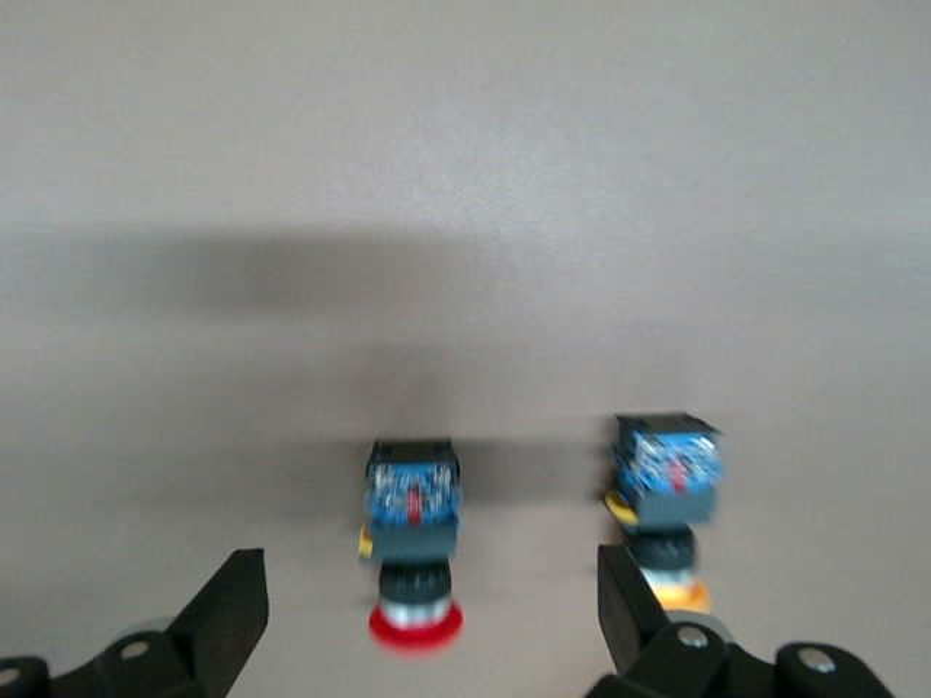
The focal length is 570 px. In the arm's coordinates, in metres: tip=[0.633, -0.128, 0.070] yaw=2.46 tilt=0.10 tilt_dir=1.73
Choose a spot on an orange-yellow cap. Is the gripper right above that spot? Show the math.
Orange-yellow cap: at (681, 596)
Going straight down, the gripper lands at: (428, 491)
Gap right in the image ~ 0.099 m
Gap up in the image ~ -0.049 m
Image right, in the arm's axes = (cos(yaw), sin(yaw)) = (cos(2.46), sin(2.46)) = (-0.777, 0.630)
Image up, in the arm's axes = (-sin(yaw), cos(yaw)) = (-0.630, -0.777)
Move = gap right * image right + gap up * image up = 0.099 * (-0.777, 0.630) + (-0.049) * (-0.630, -0.777) = (-0.046, 0.100) m
New position = tip + move = (0.633, -0.128) + (-0.046, 0.100) = (0.587, -0.028) m
Length of the move = sqrt((-0.046)**2 + 0.100**2) = 0.110 m
Lined up (within 0.02 m)? 0.110 >= 0.02, so no
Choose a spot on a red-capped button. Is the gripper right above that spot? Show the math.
Red-capped button: at (413, 547)
Going straight down, the gripper lands at: (428, 491)
Gap right in the image ~ -0.006 m
Gap up in the image ~ -0.021 m
Image right, in the arm's axes = (cos(yaw), sin(yaw)) = (cos(2.46), sin(2.46)) = (-0.777, 0.630)
Image up, in the arm's axes = (-sin(yaw), cos(yaw)) = (-0.630, -0.777)
Move = gap right * image right + gap up * image up = -0.006 * (-0.777, 0.630) + (-0.021) * (-0.630, -0.777) = (0.018, 0.013) m
New position = tip + move = (0.633, -0.128) + (0.018, 0.013) = (0.651, -0.115) m
Length of the move = sqrt(0.018**2 + 0.013**2) = 0.022 m
Lined up (within 0.02 m)? 0.022 >= 0.02, so no
